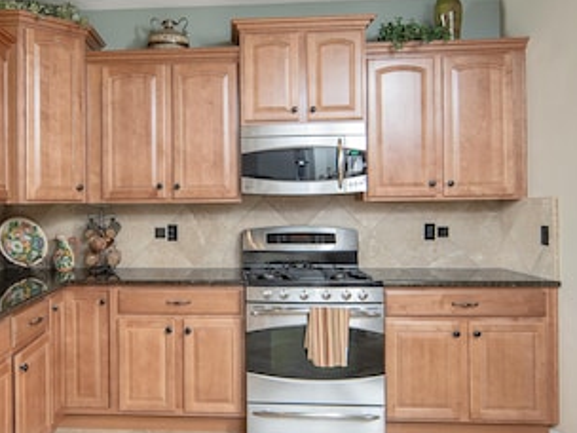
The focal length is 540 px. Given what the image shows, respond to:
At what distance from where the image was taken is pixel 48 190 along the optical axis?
293cm

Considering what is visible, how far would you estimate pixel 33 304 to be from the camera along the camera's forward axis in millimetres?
2376

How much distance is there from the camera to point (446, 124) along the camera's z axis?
11.6ft

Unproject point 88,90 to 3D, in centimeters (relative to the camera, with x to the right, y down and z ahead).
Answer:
(-125, -78, 324)

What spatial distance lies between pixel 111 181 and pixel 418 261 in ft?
6.79

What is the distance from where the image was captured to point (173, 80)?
3.31m

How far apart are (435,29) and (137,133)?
1.88 m

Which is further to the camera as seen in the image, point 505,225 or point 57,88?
point 505,225

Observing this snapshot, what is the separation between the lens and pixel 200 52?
332 centimetres

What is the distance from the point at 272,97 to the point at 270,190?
0.55m

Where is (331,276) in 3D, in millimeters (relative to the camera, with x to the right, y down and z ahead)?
(225, 356, 3234)

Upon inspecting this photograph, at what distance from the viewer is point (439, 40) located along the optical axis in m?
3.54

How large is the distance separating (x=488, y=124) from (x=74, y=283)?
2.61 m

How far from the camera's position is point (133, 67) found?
10.8 feet

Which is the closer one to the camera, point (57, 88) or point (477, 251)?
point (57, 88)

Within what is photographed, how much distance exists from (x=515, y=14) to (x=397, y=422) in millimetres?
2545

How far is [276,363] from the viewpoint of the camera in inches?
118

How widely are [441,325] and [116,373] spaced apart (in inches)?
72.8

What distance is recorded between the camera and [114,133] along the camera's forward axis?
3.25 metres

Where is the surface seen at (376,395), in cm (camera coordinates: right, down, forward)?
(46, 99, 304)

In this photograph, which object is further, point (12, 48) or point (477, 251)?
point (477, 251)
